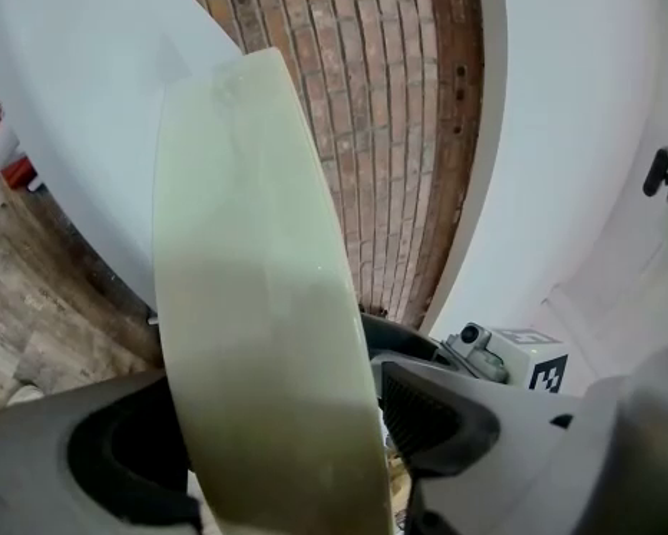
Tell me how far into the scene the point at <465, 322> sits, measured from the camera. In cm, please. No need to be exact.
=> 138
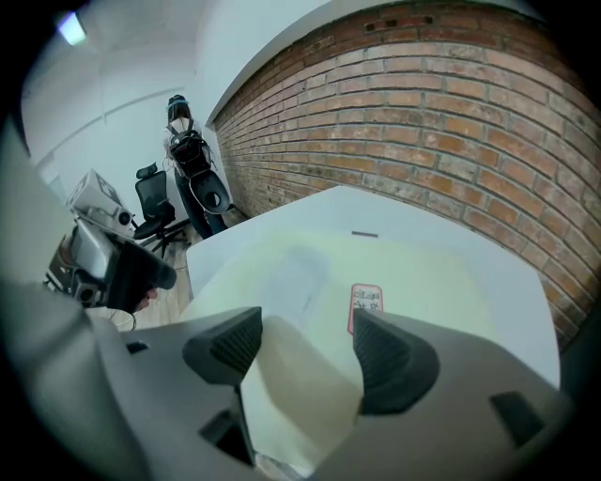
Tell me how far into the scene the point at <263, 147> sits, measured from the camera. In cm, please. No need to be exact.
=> 91
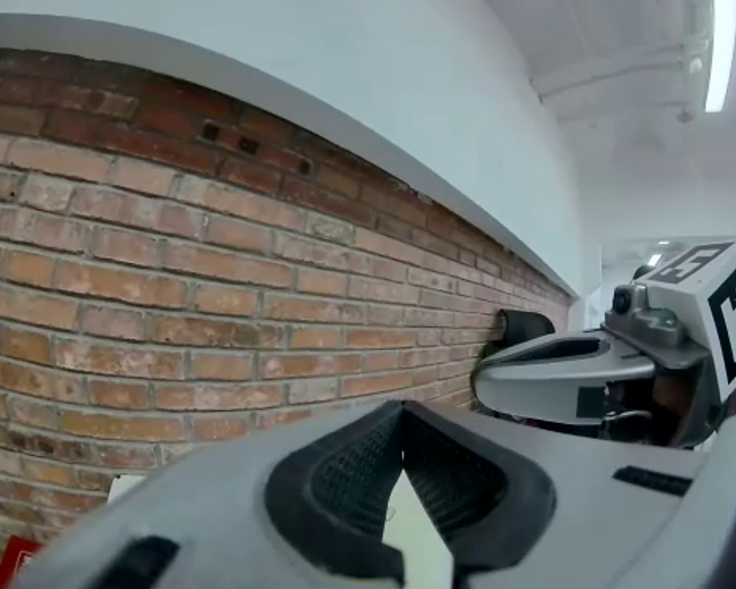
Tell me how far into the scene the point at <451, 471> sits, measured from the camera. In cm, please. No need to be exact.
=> 7
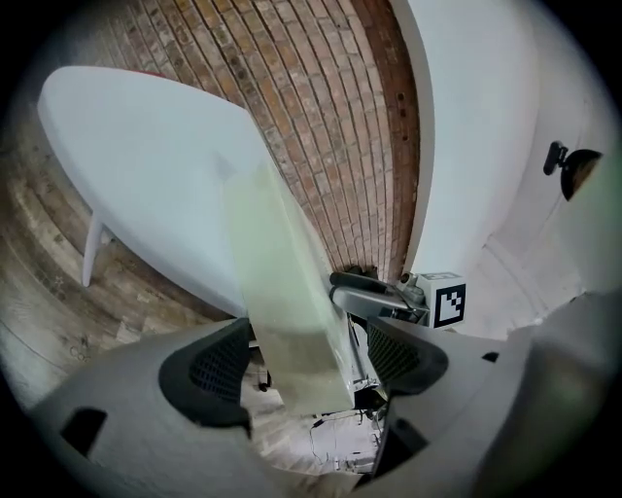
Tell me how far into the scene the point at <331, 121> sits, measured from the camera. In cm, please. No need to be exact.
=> 47
